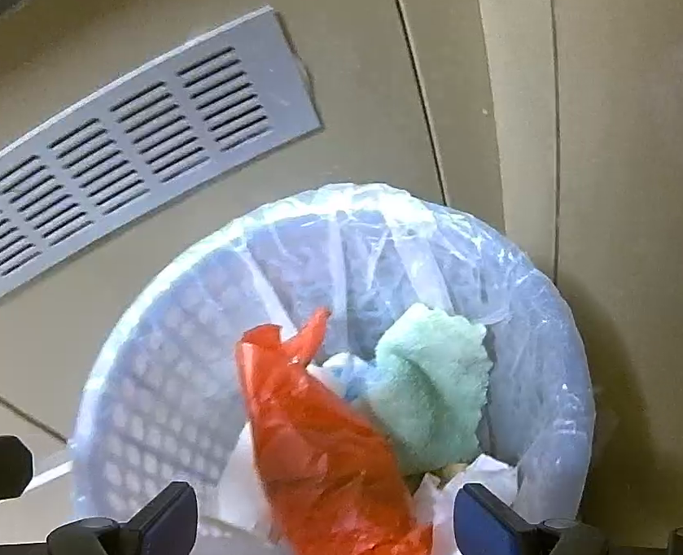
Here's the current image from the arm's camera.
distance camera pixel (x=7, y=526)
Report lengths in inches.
20.9 inches.
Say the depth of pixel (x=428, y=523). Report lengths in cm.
29.3 centimetres.
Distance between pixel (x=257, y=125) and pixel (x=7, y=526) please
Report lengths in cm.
50.2 centimetres.
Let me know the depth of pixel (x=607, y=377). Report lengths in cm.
35.4 centimetres.
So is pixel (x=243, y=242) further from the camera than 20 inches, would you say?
No.
